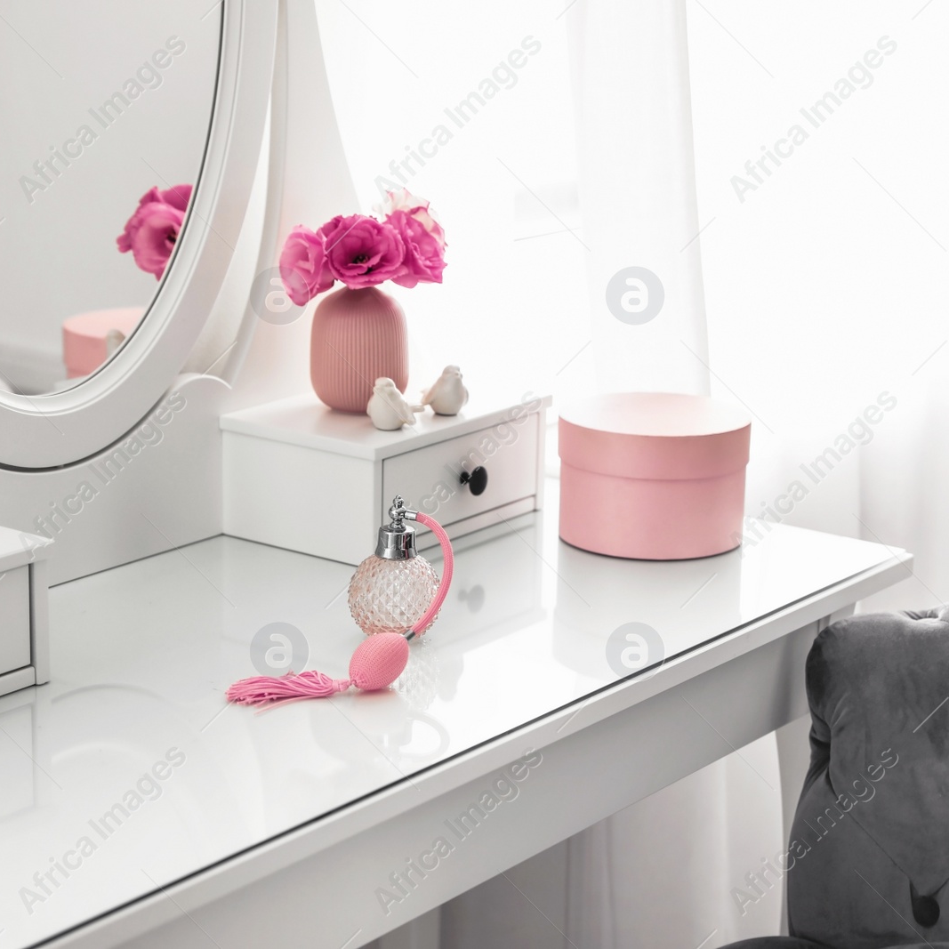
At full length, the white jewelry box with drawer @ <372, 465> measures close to 0.3 m.
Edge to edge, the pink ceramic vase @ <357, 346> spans 0.1 m.
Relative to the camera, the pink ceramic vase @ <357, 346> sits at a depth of 2.0 m.
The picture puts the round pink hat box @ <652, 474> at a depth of 1.9 m.
